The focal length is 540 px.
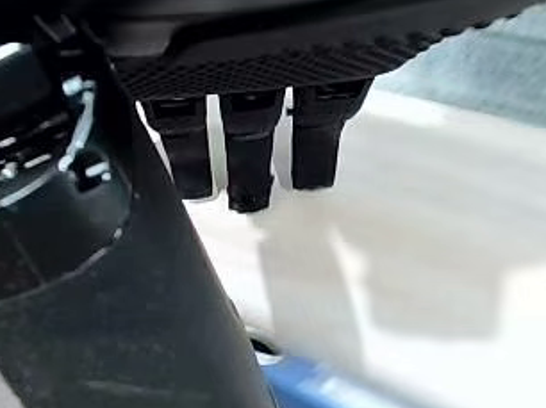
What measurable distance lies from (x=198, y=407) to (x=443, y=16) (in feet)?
0.180

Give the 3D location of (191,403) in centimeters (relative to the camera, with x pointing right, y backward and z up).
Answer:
(-1.0, -6.7, -2.5)

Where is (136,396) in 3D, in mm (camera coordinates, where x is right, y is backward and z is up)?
(-17, -63, -24)

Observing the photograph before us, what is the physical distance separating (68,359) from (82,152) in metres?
0.024

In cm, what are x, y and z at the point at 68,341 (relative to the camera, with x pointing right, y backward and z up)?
(-2.3, -5.7, -1.5)

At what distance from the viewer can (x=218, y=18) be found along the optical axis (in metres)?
0.060

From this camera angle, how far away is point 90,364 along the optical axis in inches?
2.32

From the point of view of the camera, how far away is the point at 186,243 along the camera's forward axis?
64mm

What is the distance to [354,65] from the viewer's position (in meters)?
0.081

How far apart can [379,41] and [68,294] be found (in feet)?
0.162

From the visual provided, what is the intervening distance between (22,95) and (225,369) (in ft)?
0.137

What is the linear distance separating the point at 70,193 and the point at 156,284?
0.59 inches

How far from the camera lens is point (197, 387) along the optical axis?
0.217ft

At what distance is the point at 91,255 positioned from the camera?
53 millimetres

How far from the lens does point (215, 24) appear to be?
61mm

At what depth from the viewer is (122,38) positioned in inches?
2.35

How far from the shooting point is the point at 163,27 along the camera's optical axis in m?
0.060
